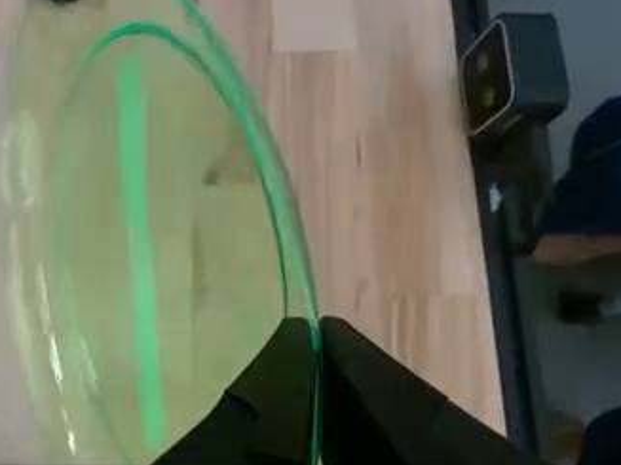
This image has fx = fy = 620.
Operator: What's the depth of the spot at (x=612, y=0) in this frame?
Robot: 1219 mm
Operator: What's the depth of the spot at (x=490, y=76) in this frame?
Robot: 295 mm
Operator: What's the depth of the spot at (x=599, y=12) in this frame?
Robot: 1208 mm
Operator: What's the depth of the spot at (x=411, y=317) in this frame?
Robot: 297 mm
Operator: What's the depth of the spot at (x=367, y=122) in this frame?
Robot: 320 mm
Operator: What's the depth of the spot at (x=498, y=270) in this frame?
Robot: 310 mm
